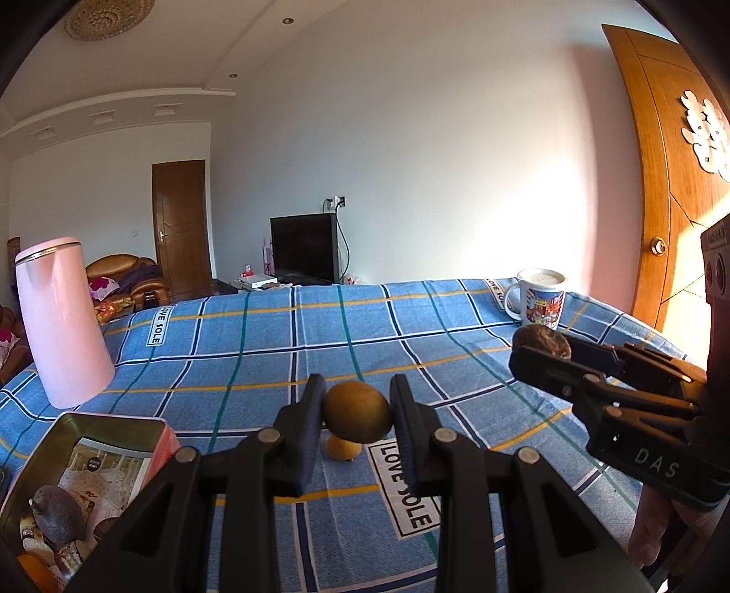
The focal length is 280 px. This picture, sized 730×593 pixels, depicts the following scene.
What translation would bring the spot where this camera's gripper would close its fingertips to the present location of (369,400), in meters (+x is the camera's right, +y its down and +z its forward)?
(0.005, -0.001, -0.027)

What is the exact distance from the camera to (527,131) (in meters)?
0.826

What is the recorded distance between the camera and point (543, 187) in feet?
2.870

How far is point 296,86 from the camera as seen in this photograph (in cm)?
171.3

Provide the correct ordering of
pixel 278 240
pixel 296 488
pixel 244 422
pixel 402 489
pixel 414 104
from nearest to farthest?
pixel 296 488 < pixel 402 489 < pixel 244 422 < pixel 414 104 < pixel 278 240

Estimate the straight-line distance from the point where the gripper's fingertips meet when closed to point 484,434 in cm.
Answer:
15.9

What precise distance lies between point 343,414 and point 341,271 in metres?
1.766

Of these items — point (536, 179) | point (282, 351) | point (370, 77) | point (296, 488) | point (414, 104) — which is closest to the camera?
point (296, 488)

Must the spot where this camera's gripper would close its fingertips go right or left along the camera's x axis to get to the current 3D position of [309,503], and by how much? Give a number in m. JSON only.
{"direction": "left", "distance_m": 0.033}

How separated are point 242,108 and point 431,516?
11.998 feet

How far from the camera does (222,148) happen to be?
2.995 m

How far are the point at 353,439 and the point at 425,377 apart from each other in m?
0.231

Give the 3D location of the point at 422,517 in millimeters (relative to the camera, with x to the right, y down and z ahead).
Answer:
(43, 137, 145)

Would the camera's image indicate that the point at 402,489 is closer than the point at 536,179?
Yes

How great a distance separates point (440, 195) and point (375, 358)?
3.755 feet

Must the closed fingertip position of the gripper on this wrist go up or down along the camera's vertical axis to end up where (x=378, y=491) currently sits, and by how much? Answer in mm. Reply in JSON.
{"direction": "down", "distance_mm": 94}

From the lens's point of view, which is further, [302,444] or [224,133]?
[224,133]

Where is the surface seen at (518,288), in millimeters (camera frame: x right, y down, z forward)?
(283, -42, 429)

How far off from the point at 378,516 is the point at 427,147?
1.458m

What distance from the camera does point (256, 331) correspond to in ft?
1.292

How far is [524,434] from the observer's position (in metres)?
0.203

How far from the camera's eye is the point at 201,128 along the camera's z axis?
3.154 meters

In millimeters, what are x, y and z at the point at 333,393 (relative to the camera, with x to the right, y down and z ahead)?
(-9, 32, 106)

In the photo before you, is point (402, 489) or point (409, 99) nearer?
point (402, 489)

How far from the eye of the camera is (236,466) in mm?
62

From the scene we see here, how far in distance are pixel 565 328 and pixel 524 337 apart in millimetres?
391

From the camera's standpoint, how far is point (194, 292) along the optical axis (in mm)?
3821
